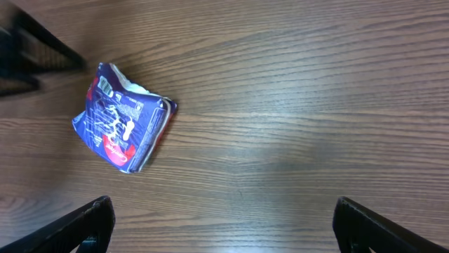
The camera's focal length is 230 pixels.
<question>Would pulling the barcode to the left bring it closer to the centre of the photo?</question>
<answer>No.</answer>
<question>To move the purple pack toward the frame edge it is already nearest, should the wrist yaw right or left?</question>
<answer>Right.</answer>
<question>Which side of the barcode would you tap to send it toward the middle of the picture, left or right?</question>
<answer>Left.</answer>
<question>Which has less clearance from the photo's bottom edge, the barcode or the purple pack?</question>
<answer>The purple pack.</answer>
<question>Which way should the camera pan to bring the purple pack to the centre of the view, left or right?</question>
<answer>Left.</answer>
